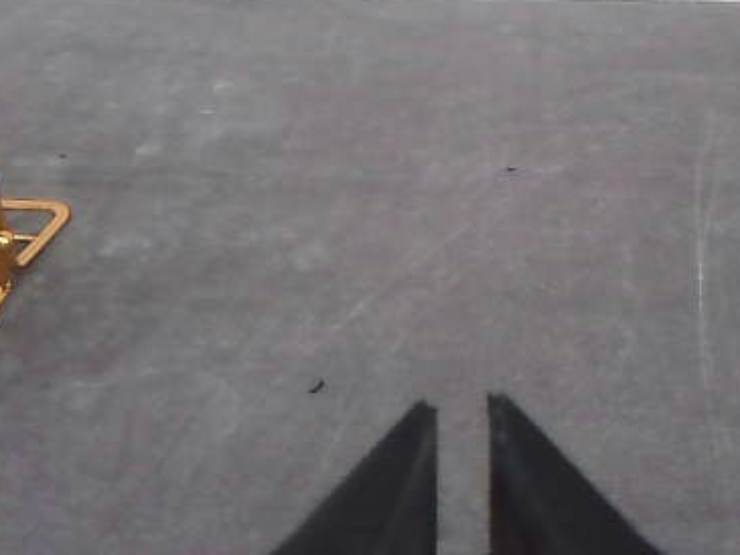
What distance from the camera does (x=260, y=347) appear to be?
0.338 metres

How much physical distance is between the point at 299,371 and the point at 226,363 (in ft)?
0.087

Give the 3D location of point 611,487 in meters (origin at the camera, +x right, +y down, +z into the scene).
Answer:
(0.073, 0.063, 0.276)

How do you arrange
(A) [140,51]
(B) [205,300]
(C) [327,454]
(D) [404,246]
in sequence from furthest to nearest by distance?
1. (A) [140,51]
2. (D) [404,246]
3. (B) [205,300]
4. (C) [327,454]

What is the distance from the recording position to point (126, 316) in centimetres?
35.6

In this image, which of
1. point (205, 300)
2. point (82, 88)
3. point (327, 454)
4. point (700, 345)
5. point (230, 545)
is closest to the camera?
point (230, 545)

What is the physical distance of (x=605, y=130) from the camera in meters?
0.478

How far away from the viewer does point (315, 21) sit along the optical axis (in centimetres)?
63.0

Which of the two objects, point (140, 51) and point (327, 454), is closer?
point (327, 454)

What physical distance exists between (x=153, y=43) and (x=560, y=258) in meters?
0.341

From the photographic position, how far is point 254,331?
346 mm

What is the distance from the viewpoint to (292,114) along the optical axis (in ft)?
1.653

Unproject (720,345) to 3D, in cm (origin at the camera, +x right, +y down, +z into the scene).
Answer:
(12.8, 2.5, 32.8)

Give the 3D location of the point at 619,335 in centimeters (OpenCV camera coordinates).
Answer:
(9.2, 2.2, 33.5)

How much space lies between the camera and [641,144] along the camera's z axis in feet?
1.519

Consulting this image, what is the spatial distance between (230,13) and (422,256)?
0.336m

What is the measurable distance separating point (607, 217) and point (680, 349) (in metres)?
0.093

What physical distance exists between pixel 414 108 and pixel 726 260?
0.202 meters

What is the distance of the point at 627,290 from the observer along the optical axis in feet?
1.174

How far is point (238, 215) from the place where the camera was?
0.415 m

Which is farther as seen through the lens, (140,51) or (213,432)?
(140,51)

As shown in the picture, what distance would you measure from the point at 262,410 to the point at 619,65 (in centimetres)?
35.4
